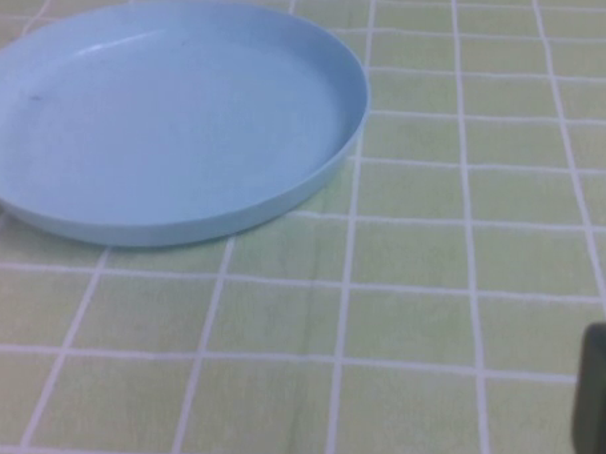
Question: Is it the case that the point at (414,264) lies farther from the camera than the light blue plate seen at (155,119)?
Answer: nope

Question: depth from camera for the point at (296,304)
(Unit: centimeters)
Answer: 30

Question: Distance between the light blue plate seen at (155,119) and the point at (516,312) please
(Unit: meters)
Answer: 0.19

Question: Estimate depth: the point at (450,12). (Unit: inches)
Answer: 18

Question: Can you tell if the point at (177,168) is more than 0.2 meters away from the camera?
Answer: yep

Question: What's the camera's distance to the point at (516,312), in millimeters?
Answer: 295

